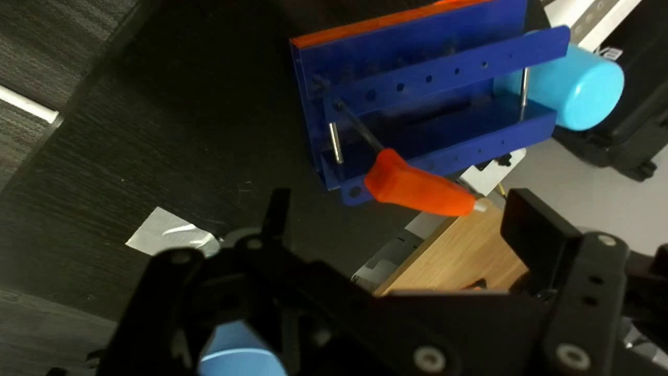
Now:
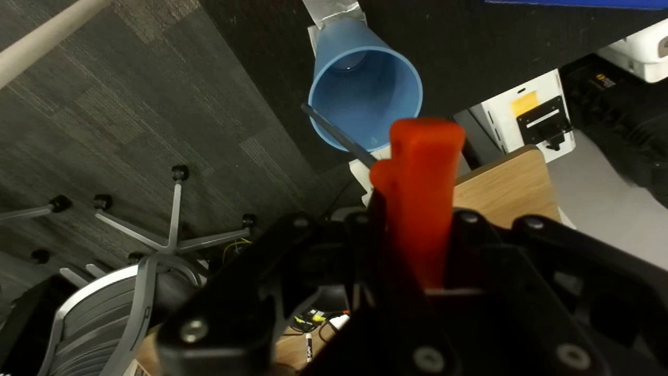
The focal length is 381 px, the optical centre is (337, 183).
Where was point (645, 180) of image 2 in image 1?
[604, 161]
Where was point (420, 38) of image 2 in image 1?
[292, 234]
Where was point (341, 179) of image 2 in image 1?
hidden
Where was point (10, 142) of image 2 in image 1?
out of view
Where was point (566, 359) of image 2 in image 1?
on the gripper
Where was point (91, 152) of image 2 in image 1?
[62, 325]
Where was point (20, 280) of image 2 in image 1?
out of view
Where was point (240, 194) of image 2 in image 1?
hidden
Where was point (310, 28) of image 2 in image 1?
hidden
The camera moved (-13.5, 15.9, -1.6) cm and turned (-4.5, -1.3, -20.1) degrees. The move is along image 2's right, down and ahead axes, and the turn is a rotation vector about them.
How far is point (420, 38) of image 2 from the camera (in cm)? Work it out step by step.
In image 1: (292, 234)
Lens distortion: small
With the camera's turn undone = (292, 234) rotated by (4.5, 1.3, 20.1) degrees = (291, 187)
Shift in y = 187 - 38 = 149 px
Pixels from centre = 187 - 183 = 4 px
Depth = (focal length * move down - pixels from centre * move ahead) / shift = (381 * 15.9 - 4 * (-1.6)) / 149 = (6057.9 - (-6.4)) / 149 = 6064.3 / 149 = 40.7 cm
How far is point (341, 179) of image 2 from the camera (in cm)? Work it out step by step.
In image 1: hidden, so can't triangulate
Depth by eye ~ 168.1 cm
